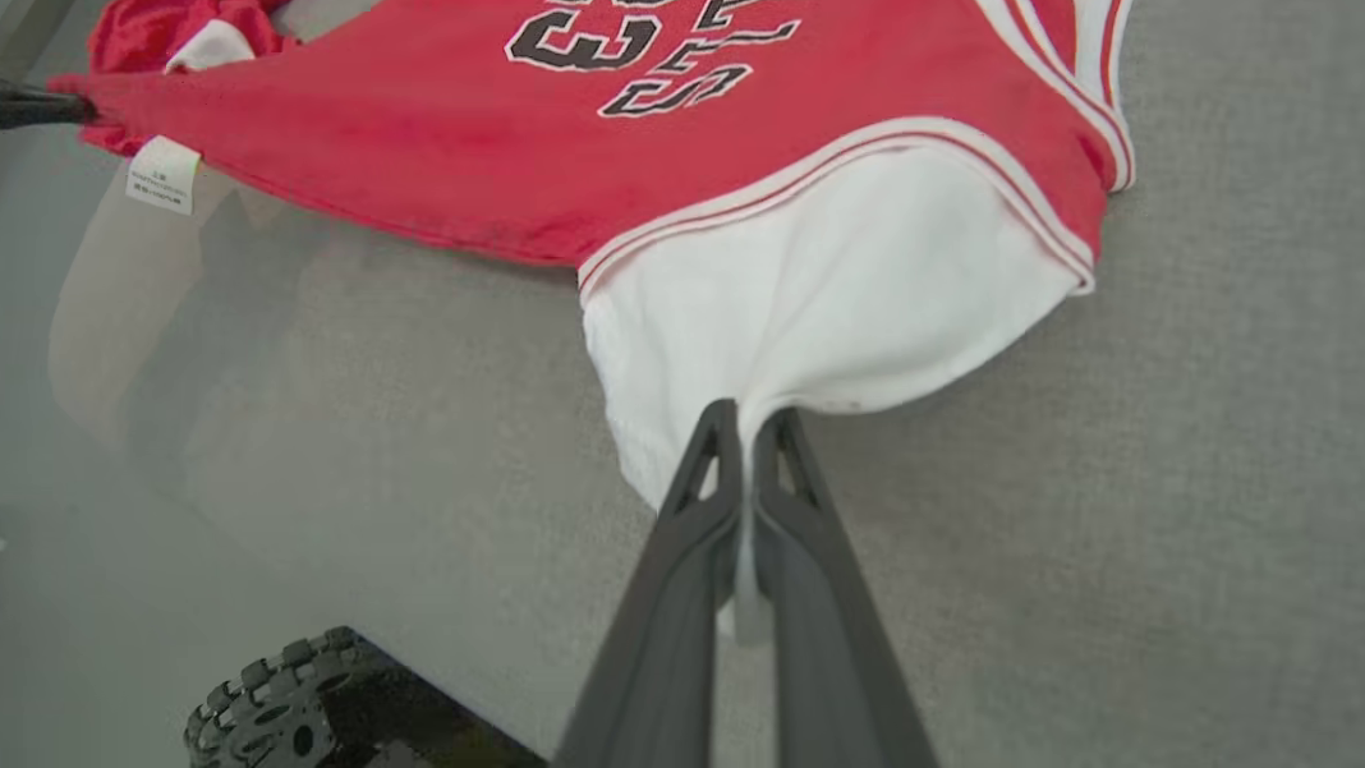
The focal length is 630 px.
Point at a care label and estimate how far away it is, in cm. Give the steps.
Location: (168, 162)
Opposite edges: (130, 162), (192, 182)
Size in the image = sqrt((192 - 130)**2 + (182 - 162)**2) = 65 px
Real size ~ 2.7 cm
Depth = focal length * real size / size in the image = 630 * 2.7 / 65 = 26.2 cm
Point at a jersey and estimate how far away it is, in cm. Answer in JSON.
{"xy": [684, 24], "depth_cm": 28.3}
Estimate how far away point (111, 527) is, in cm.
110.6
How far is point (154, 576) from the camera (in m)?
1.032
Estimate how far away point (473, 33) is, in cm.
31.9
